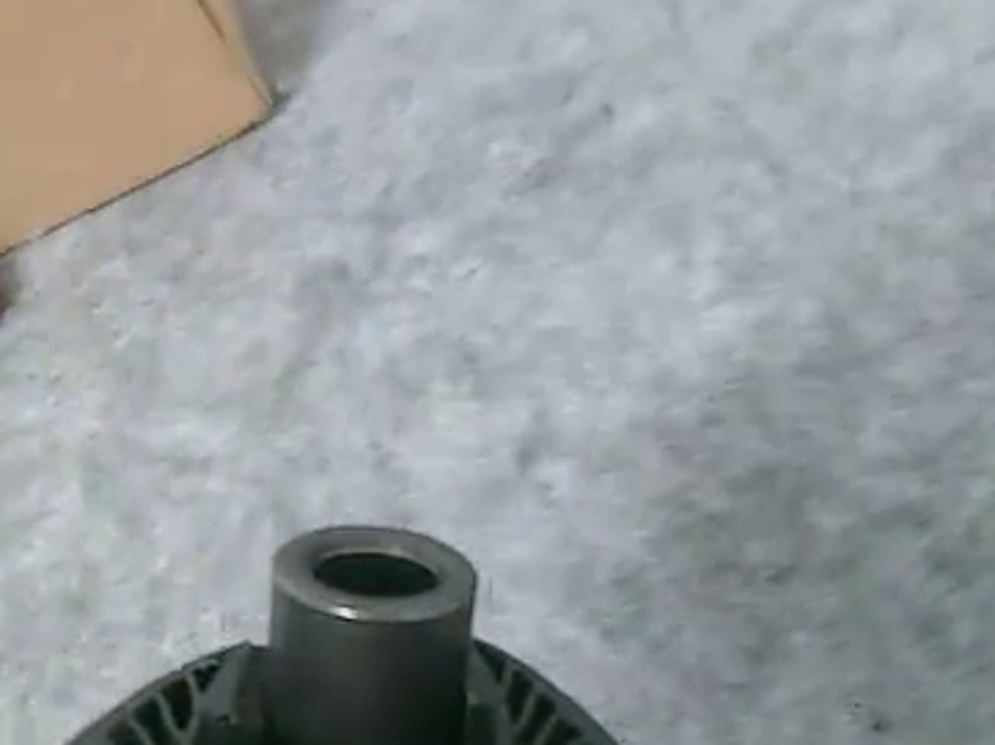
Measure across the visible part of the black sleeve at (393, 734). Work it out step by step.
True size ≈ 1.8 cm
Edge pixels: (276, 726), (462, 739)
Size in pixels = √((462 − 276)² + (739 − 726)²) = 186 px
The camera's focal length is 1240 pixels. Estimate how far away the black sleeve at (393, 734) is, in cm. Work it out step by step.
Depth = focal length × true size ÷ size in pixels = 1240 × 1.8 ÷ 186 = 12.0 cm
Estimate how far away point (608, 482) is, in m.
0.242
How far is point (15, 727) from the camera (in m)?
0.259
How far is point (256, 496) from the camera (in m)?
0.264
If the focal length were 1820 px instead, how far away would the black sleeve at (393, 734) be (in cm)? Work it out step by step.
Depth = focal length × true size ÷ size in pixels = 1820 × 1.8 ÷ 186 = 17.6 cm
